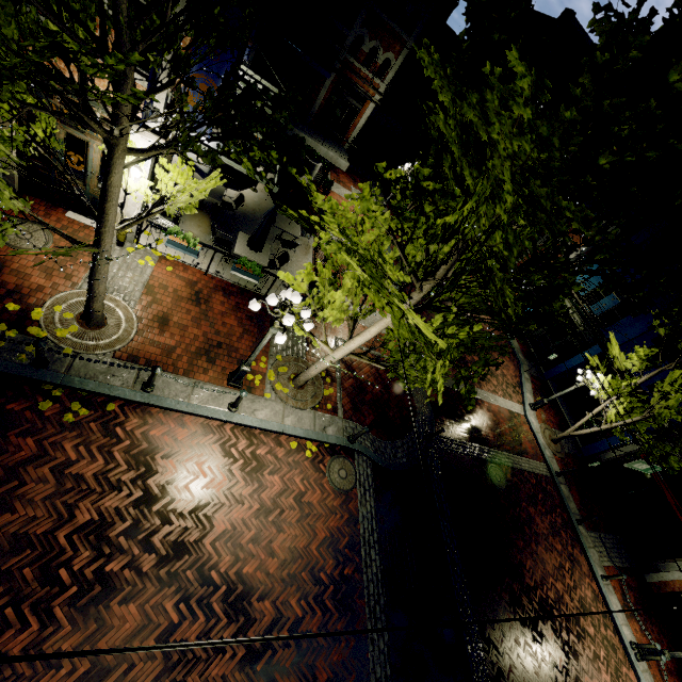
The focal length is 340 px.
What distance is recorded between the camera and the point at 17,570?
537 centimetres

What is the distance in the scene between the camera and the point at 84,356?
24.6ft

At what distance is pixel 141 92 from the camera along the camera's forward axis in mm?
3859

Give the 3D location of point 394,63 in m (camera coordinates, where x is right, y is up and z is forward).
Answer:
(3.20, 16.48, 20.25)

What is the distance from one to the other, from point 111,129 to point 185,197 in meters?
1.84

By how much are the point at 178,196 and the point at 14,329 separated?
14.2 feet

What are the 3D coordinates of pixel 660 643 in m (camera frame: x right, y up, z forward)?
(12.45, -11.78, 13.30)

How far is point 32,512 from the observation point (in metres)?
5.82

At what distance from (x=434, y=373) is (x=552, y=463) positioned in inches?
593

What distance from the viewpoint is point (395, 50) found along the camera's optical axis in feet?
65.2

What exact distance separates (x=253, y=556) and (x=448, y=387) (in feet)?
35.0

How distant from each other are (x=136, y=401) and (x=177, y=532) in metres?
2.90

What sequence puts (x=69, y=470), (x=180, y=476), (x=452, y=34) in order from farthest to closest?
(x=452, y=34) → (x=180, y=476) → (x=69, y=470)

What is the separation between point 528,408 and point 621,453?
5189 mm

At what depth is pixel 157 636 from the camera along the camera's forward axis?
5.82 meters

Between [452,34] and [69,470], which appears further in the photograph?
[452,34]

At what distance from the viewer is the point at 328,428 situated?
10102 mm

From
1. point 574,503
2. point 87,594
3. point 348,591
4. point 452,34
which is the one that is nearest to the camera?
point 87,594

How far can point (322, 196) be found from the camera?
14.8ft

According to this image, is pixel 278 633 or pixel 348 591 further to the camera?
pixel 348 591

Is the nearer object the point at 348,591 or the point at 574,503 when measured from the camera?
the point at 348,591

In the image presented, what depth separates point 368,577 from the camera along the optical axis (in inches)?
331

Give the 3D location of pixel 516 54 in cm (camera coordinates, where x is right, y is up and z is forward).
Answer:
(137, 224, 267)
